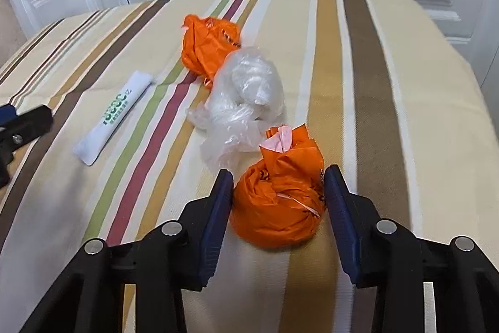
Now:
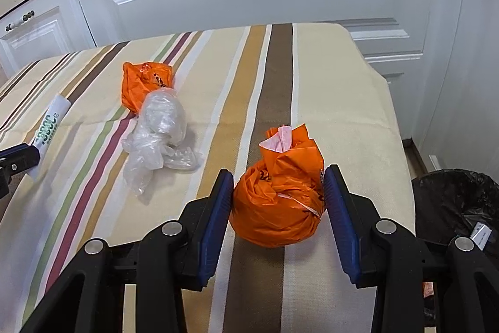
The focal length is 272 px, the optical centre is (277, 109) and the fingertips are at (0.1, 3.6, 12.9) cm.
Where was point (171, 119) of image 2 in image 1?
[270, 86]
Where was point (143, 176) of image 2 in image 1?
[230, 160]
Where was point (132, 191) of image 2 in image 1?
[207, 177]
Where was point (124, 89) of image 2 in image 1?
[188, 47]
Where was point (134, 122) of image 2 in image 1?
[196, 88]
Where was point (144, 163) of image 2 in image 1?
[237, 142]
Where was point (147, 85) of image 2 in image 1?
[221, 43]
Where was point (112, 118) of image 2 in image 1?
[164, 81]
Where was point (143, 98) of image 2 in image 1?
[221, 58]
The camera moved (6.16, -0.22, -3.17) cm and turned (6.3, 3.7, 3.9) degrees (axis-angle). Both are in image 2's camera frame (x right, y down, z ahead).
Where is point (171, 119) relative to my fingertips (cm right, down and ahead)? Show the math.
Same point in image 1: (270, 86)
Lens distortion: too large to triangulate
Depth ≈ 18.2 cm
Right of the camera ≈ -7.6 cm
Down from the camera ≈ 0.7 cm
Offset = (right, down, depth) - fingertips = (-7.6, 0.7, 18.2) - (0.1, 3.6, 12.9) = (-7.7, -2.9, 5.3) cm
Between the fingers? no
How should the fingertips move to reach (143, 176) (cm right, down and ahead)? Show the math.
Same point in image 1: (230, 160)
Lens distortion: too large to triangulate
Depth ≈ 16.5 cm
Right of the camera ≈ -9.1 cm
Down from the camera ≈ 4.6 cm
Offset = (right, down, depth) - fingertips = (-9.1, 4.6, 16.5) - (0.1, 3.6, 12.9) = (-9.2, 1.0, 3.6) cm
Between the fingers? no
